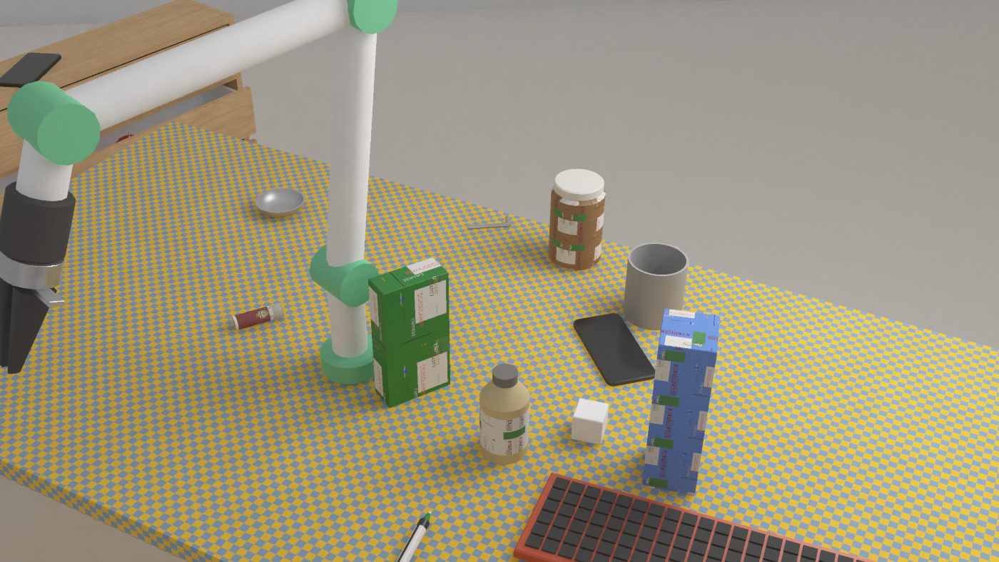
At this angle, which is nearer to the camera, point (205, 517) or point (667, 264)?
point (205, 517)

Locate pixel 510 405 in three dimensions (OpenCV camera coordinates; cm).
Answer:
(1.3, 14.5, 129.7)

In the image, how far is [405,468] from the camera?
133.5 cm

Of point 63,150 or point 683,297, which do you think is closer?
point 63,150

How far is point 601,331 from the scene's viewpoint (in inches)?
61.02

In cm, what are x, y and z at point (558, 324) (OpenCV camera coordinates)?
(8.3, 6.1, 157.7)

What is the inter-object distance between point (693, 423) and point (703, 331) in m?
0.11

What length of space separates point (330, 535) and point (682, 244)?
6.145 feet

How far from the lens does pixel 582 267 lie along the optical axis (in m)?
1.68

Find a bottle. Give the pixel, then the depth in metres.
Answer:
(504, 416), 1.300 metres

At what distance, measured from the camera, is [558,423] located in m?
1.40

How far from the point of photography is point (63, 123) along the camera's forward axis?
102.1 cm

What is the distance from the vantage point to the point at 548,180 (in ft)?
10.59

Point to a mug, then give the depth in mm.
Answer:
(653, 287), 1528 mm

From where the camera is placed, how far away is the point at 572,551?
1.21 metres

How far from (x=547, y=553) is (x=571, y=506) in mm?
74

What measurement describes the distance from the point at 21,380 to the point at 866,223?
90.40 inches

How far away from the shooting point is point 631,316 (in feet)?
5.17
